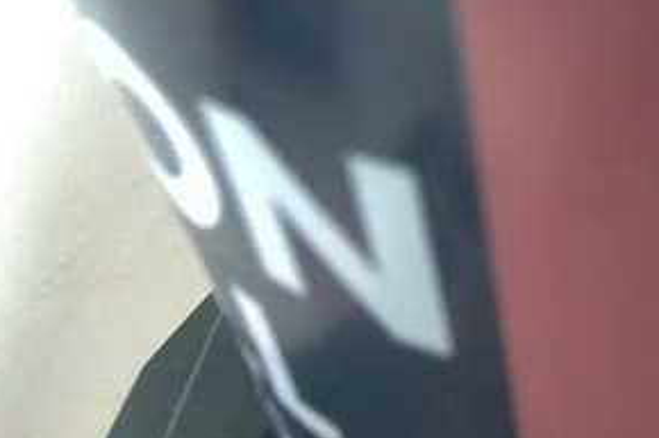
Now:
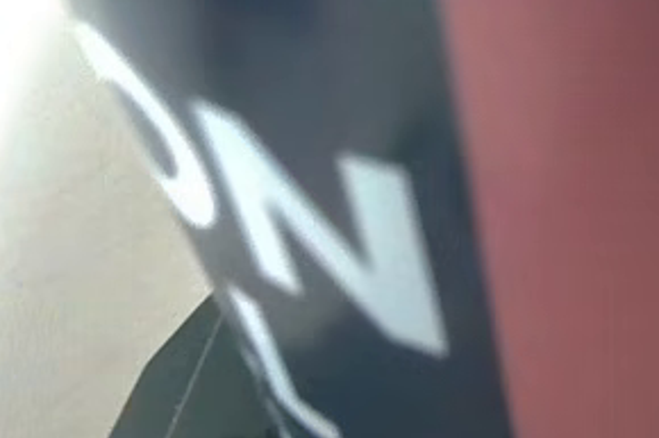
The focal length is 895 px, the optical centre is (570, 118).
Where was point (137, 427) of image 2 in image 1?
on the gripper
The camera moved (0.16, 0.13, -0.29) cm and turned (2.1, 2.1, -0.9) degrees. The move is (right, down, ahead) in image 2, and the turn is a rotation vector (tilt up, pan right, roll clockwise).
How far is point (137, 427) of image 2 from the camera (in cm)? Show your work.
Match in image 1: it moves with the camera, so can't triangulate
Depth ≈ 6.4 cm
